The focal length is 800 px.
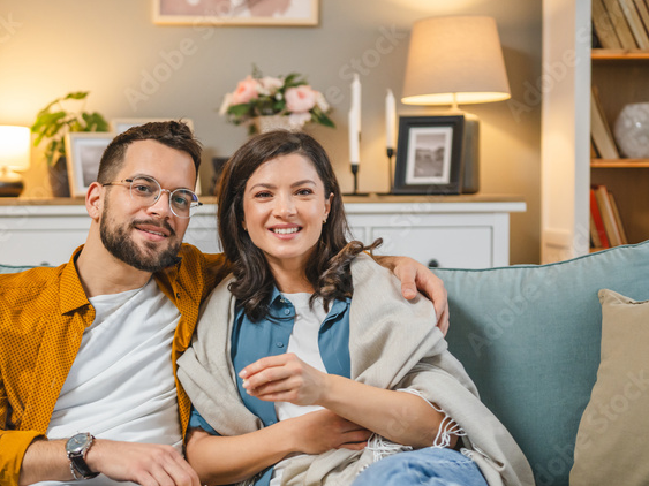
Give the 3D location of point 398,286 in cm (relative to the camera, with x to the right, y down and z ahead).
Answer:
(14, 8, 151)

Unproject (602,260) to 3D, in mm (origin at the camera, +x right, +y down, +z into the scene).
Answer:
(545, 37, 1636)

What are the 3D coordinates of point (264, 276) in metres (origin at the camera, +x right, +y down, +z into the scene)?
(-0.12, 0.07, 1.56)

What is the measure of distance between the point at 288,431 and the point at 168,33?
8.30 ft

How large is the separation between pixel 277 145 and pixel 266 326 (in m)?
0.35

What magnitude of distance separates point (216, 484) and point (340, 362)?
31 cm

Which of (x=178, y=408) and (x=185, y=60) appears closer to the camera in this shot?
(x=178, y=408)

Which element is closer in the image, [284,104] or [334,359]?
[334,359]

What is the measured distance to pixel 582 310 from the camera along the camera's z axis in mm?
1585

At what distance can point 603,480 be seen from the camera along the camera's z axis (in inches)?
56.3

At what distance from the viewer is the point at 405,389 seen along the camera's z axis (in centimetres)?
137

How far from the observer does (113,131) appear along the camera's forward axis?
328 cm

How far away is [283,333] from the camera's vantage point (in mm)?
1484

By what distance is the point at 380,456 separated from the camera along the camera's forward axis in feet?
4.40

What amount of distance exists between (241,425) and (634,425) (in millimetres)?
668

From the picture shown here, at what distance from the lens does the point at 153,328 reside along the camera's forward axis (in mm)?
1476

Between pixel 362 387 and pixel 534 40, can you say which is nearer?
pixel 362 387

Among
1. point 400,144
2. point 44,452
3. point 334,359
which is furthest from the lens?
point 400,144

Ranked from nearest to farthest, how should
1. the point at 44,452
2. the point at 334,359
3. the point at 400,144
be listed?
the point at 44,452
the point at 334,359
the point at 400,144

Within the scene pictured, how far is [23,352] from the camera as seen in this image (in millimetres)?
1369

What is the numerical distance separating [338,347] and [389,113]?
178 centimetres

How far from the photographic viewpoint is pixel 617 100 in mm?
3604

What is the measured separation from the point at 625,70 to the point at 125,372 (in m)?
2.91
